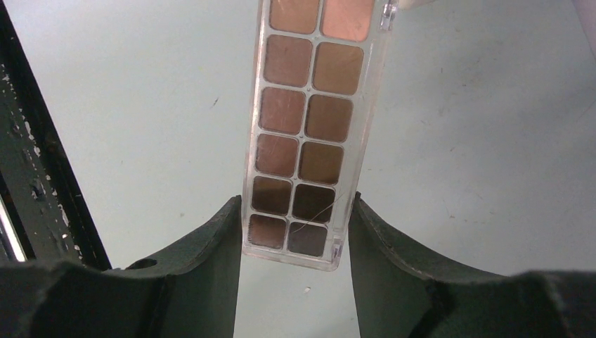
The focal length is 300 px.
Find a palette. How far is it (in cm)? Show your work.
Pixel: (321, 38)
Edges: (252, 114), (366, 136)
Size in pixels = sqrt((366 - 252)^2 + (136 - 114)^2) = 116 px
Real size: about 5.1 cm
Depth = focal length * real size / size in pixels = 300 * 5.1 / 116 = 13.2 cm
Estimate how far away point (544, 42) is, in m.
0.430
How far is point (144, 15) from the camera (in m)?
0.344
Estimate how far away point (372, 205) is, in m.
0.376
